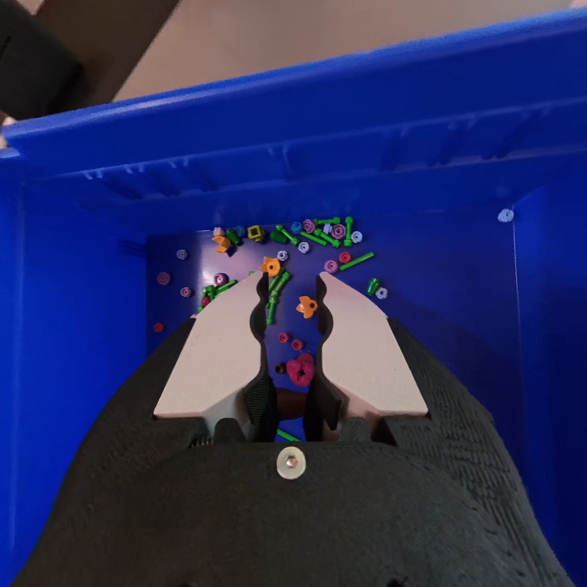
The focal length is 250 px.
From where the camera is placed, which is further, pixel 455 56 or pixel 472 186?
pixel 472 186

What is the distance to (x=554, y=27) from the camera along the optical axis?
64 millimetres

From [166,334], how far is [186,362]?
5.35 inches

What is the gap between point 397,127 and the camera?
0.095m

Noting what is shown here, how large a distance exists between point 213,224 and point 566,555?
0.273 m

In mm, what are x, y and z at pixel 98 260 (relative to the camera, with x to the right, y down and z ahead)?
(-129, -22, 163)

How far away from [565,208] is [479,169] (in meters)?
0.046

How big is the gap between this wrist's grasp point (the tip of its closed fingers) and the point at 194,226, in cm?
9.0

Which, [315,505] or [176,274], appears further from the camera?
[176,274]

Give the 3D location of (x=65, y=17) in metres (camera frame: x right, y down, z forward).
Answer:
(-0.211, -0.255, 0.228)

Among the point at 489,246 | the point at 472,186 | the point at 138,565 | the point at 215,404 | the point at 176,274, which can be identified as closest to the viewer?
the point at 138,565

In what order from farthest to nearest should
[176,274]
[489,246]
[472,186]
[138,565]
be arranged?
[176,274]
[489,246]
[472,186]
[138,565]

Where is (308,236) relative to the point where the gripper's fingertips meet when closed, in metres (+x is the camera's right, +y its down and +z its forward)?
(0.011, -0.030, 0.029)

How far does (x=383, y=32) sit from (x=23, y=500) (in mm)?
350

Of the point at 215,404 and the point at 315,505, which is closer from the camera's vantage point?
the point at 315,505

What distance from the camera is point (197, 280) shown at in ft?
0.624

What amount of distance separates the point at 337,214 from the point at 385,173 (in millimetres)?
45

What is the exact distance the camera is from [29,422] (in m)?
0.126

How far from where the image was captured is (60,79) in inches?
8.38

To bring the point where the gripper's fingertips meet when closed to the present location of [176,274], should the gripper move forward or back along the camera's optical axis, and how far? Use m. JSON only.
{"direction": "forward", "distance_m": 0.050}

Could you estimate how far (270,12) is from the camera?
0.623ft

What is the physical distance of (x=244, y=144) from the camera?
0.102 meters

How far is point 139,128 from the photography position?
0.308 ft

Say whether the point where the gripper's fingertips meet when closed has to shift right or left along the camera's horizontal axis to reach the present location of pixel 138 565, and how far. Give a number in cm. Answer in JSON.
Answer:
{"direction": "left", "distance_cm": 2.3}

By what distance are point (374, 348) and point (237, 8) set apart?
27.9 centimetres

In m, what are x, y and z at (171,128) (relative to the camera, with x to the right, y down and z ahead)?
(-0.046, -0.063, 0.094)

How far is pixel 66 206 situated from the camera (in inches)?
5.68
